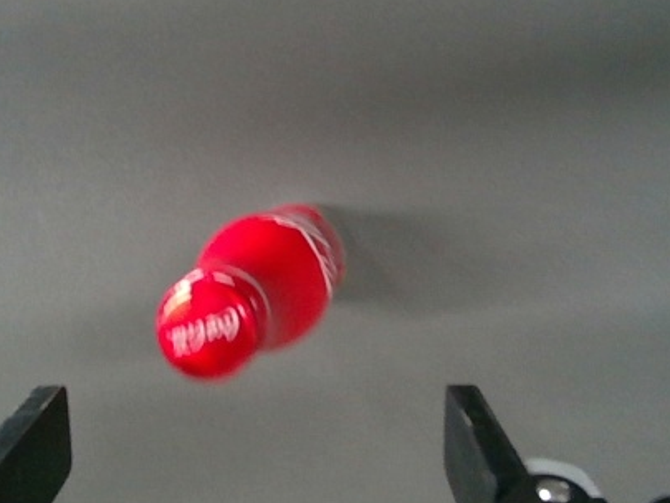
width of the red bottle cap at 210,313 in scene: 2.8 cm.
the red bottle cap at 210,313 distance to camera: 16.6 cm.
